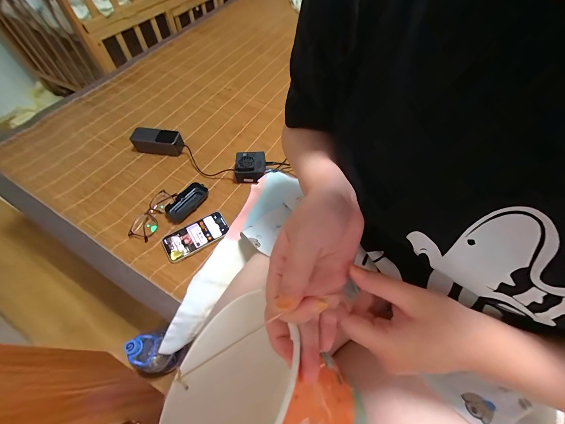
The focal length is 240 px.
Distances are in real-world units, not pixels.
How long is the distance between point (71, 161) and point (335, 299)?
2.667ft

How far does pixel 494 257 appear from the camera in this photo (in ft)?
0.658

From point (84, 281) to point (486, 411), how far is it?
1.120 meters

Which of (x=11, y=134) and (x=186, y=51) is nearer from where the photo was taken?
(x=11, y=134)

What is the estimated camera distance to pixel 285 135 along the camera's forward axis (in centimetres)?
38.6

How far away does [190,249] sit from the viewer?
21.72 inches

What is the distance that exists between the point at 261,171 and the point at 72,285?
0.822 metres

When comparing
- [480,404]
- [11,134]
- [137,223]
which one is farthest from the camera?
[11,134]

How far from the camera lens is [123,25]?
954 mm

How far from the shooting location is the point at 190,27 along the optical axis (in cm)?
114.4

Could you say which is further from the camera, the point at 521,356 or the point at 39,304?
the point at 39,304

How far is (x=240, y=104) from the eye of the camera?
823 mm

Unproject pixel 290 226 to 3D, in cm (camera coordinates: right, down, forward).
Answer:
(0.6, 1.2, 19.4)

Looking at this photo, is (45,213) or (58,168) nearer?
(45,213)

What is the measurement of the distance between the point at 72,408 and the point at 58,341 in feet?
2.042

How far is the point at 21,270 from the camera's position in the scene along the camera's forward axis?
0.888m

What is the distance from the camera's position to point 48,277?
2.880ft

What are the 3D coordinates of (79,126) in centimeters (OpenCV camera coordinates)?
(-64.4, -27.1, 77.5)

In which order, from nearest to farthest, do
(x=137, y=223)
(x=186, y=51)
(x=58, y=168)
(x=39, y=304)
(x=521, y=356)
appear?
(x=521, y=356)
(x=137, y=223)
(x=58, y=168)
(x=39, y=304)
(x=186, y=51)

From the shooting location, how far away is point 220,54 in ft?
3.278

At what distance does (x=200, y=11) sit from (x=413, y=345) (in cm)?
166.0

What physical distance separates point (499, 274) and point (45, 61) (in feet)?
5.141

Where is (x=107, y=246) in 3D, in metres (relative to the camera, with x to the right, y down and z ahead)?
(-0.396, 0.079, 0.554)
